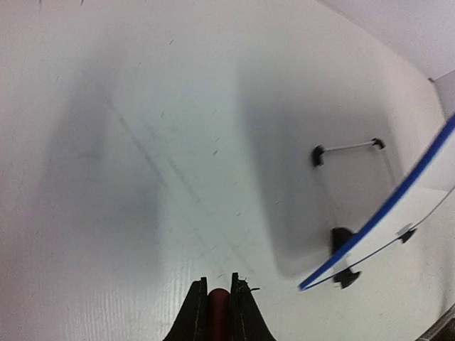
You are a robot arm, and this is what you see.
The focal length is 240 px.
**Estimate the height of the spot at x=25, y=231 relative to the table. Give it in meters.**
0.000 m

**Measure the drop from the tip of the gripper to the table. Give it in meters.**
0.120 m

